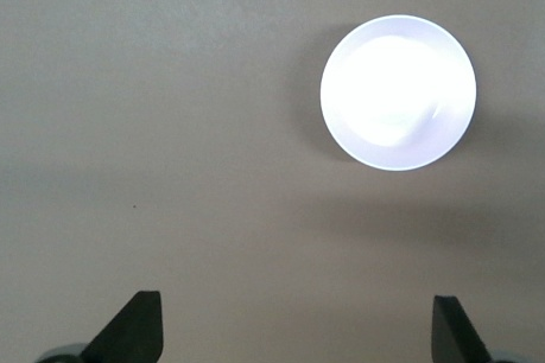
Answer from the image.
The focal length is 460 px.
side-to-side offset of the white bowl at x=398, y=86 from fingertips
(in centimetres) Something like 7.2 centimetres to the right.
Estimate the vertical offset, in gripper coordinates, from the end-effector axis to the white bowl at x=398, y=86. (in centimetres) Move 9.4 centimetres up.
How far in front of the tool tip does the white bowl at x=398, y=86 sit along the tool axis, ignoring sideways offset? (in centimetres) 24.3 centimetres more.
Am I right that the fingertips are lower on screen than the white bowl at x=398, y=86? Yes.
